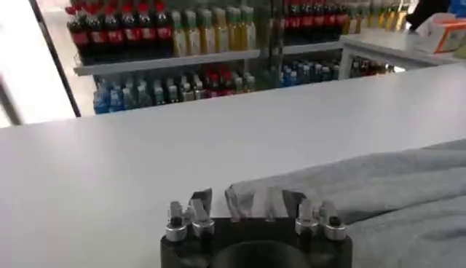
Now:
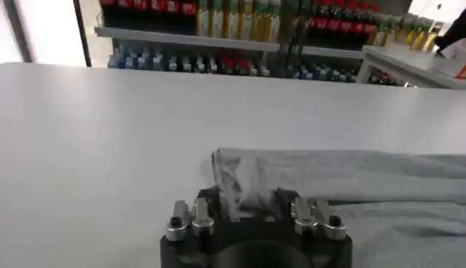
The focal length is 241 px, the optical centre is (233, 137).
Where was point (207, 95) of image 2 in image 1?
[203, 123]
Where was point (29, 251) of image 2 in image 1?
out of view
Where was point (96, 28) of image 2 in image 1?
[75, 69]
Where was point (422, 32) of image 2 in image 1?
[392, 12]
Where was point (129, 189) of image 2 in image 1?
[153, 248]
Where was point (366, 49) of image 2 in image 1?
[343, 39]
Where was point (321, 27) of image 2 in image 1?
[296, 25]
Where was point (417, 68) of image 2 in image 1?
[395, 49]
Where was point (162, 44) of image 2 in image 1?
[144, 72]
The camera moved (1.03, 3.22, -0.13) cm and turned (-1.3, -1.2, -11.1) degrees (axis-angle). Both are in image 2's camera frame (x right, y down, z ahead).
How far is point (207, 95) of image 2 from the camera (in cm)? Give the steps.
Match in image 1: (203, 123)
Lens distortion: small
Corrected for the turn = (203, 123) rotated by (1.3, 1.2, 11.1) degrees = (212, 113)
Disparity in y = 113 - 95 = 18 px
Pixels from centre = 113 - 137 = -24 px
Depth = (focal length * move down - pixels from centre * move ahead) / disparity = (241 * 3.22 - (-24) * (-0.13)) / 18 = (776.02 - 3.12) / 18 = 772.9 / 18 = 42.9 cm
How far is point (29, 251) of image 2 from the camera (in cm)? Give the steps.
Match in image 1: out of view, so can't triangulate
Depth ~ 16.8 cm
